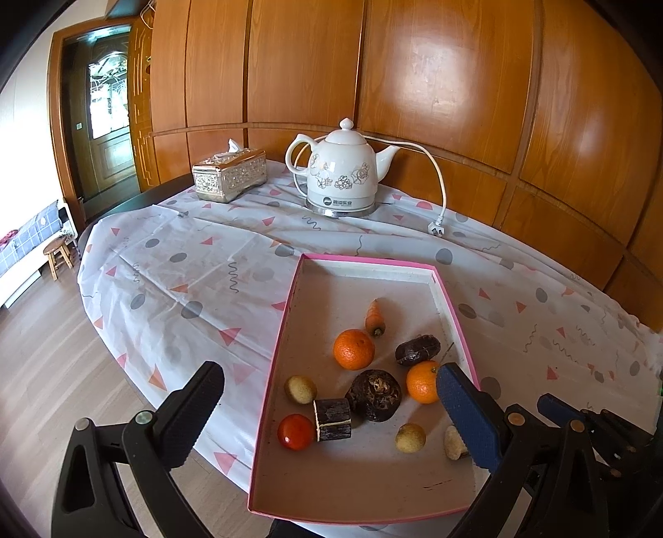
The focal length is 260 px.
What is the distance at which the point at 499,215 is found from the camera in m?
0.469

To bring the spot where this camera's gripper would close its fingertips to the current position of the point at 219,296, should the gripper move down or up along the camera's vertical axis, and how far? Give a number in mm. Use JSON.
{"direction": "up", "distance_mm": 23}

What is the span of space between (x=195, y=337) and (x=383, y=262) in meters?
0.254

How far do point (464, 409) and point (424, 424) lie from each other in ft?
0.492

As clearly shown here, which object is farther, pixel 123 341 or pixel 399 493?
pixel 123 341

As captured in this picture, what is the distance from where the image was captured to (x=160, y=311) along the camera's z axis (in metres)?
0.278

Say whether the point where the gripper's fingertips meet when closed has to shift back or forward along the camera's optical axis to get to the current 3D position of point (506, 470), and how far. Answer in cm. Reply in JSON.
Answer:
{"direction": "back", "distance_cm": 9.1}

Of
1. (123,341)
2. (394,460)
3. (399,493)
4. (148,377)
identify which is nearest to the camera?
(399,493)

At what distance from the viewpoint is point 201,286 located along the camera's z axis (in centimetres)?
32.1

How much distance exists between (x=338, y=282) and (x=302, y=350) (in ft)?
0.379

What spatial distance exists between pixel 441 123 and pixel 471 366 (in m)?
0.489

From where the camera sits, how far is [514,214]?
447 millimetres

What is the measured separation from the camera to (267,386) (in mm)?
191

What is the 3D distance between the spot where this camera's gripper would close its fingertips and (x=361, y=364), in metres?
0.102

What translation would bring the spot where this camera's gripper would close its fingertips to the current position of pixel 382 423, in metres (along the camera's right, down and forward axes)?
(0.047, 0.085, 0.068)

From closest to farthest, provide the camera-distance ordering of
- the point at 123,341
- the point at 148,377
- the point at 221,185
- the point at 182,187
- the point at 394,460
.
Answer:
the point at 394,460
the point at 148,377
the point at 123,341
the point at 221,185
the point at 182,187

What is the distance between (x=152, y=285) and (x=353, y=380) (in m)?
0.313

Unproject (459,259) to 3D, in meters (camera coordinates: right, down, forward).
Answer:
(0.223, -0.048, 0.394)

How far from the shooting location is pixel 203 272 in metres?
0.345

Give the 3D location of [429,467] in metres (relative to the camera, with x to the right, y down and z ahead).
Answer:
(0.085, 0.153, 0.164)

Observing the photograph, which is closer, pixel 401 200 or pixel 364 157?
pixel 364 157

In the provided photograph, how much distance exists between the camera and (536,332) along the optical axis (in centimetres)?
29.8

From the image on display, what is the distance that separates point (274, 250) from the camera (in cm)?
39.4

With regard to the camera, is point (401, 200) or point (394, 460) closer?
point (394, 460)

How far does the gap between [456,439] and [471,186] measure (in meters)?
0.509

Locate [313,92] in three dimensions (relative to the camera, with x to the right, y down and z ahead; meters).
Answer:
(-0.042, -0.505, 0.514)

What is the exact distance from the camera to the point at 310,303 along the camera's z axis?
306 mm
